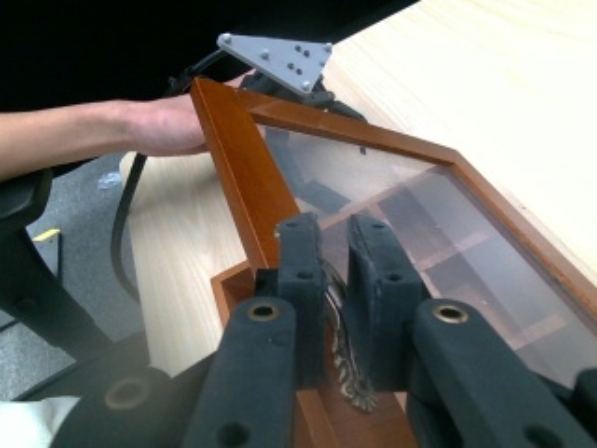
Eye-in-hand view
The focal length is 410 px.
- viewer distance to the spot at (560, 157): 333 mm
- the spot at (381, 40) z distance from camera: 497 mm
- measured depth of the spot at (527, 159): 341 mm
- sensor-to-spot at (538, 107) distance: 369 mm
